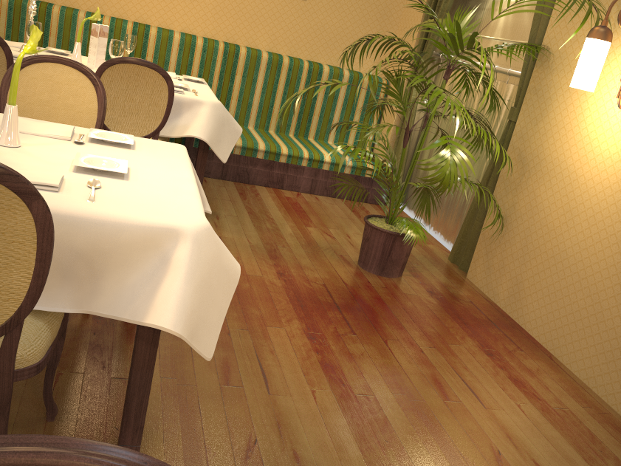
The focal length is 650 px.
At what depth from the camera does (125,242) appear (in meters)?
1.68

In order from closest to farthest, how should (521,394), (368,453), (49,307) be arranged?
(49,307), (368,453), (521,394)

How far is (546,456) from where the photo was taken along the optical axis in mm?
2493

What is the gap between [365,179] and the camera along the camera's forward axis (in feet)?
18.4

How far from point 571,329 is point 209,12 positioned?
396cm

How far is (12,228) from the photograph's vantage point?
4.42 ft

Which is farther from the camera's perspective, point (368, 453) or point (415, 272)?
point (415, 272)

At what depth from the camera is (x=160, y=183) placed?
2.05m

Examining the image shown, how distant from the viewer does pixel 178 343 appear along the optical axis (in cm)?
266

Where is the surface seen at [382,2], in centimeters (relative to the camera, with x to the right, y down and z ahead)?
(65, -208, 594)

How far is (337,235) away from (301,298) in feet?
4.18

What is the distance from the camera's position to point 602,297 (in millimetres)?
3159

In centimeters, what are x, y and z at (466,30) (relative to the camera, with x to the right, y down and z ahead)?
(85, -111, 359)

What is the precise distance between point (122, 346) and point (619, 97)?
2.55 meters

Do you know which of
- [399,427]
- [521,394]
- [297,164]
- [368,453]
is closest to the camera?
[368,453]

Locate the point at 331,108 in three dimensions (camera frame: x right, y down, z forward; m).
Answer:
(0.19, -1.14, 5.97)

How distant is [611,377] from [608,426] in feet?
0.94

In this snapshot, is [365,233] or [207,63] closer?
[365,233]

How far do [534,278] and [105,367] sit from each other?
2392 millimetres

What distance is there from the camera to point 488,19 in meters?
4.99

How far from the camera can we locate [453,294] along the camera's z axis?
3.98m

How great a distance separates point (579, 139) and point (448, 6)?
2.27 meters

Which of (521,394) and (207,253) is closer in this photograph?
(207,253)
